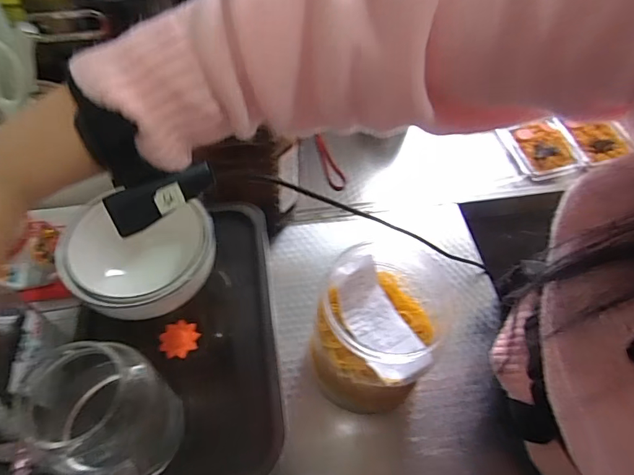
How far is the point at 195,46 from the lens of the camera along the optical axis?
24.0 cm

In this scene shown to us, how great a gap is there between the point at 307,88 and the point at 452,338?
40.4 centimetres

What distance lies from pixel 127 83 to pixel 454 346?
458mm

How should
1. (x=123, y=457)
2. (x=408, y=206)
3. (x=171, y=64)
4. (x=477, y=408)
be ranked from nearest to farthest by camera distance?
1. (x=171, y=64)
2. (x=123, y=457)
3. (x=477, y=408)
4. (x=408, y=206)

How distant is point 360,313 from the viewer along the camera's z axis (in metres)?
0.458

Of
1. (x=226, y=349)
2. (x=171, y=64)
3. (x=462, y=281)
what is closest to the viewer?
(x=171, y=64)

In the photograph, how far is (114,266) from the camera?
39.2 cm

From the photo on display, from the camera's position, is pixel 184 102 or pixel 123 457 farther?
pixel 123 457

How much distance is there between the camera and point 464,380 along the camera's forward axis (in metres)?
0.514

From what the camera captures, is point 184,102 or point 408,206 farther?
point 408,206

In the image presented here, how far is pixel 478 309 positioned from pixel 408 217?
0.536 ft

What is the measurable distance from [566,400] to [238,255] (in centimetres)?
31.9

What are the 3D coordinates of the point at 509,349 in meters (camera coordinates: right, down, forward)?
(0.195, 0.113, 0.450)

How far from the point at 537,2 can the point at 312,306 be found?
1.398 feet

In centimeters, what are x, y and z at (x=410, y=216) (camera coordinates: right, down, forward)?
(13.8, -3.1, 65.4)

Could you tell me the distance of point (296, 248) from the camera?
1.988 ft

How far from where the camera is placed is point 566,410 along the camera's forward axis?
0.292 meters

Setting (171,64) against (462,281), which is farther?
(462,281)

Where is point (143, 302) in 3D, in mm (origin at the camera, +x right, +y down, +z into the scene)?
(-141, 52, 360)

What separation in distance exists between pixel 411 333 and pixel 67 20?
1.595 ft

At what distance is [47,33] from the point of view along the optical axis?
0.480 m

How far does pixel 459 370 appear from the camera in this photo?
1.710 feet

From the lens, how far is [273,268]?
0.585 metres
